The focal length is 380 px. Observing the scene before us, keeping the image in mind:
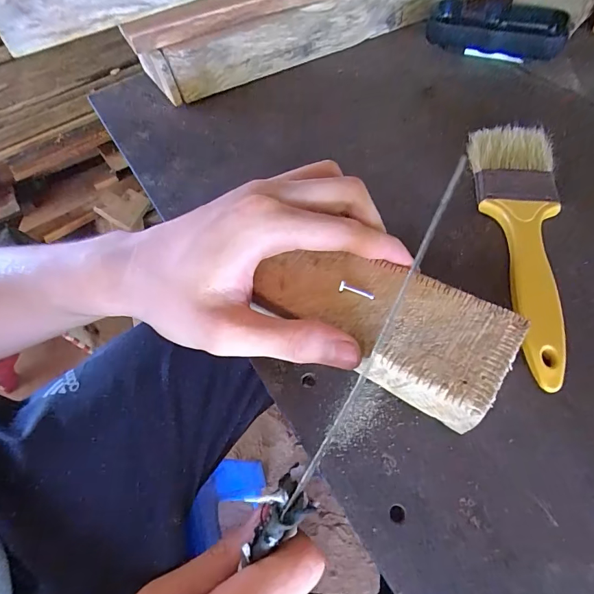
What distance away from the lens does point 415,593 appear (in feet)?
0.486

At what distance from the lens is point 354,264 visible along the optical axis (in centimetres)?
19.6

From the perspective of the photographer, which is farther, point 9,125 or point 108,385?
point 9,125

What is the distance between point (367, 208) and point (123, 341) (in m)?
0.303

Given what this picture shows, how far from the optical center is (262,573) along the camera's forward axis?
0.149 m

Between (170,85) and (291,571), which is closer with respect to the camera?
(291,571)

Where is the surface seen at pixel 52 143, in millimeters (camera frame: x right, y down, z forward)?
(-654, -410, 1023)

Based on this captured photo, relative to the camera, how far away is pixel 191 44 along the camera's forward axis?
0.314 metres

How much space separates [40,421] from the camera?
34.7 centimetres

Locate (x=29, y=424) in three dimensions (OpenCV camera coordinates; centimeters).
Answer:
(-24.2, 11.6, 34.5)

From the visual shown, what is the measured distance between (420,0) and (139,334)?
429 mm

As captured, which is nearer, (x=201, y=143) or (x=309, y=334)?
(x=309, y=334)

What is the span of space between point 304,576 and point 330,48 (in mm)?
399

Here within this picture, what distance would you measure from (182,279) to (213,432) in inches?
9.56

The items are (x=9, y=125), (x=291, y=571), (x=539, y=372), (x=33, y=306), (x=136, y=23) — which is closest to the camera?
(x=291, y=571)

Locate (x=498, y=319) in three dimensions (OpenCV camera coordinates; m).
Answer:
(0.091, 0.010, 0.173)

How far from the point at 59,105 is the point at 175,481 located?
112.3 cm

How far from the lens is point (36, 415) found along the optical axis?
35.0cm

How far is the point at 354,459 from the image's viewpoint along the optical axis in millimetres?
174

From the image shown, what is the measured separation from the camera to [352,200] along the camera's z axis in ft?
0.640

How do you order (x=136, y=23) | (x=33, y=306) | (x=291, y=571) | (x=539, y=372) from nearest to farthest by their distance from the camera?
(x=291, y=571) < (x=539, y=372) < (x=33, y=306) < (x=136, y=23)

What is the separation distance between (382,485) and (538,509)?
0.209ft

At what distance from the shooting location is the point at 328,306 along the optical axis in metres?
0.183
